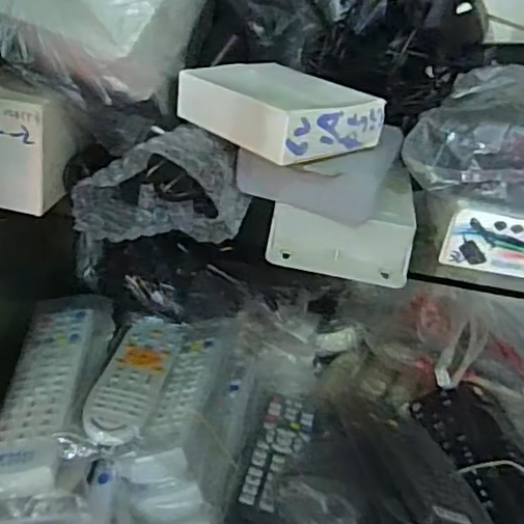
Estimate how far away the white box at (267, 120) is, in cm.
37.3
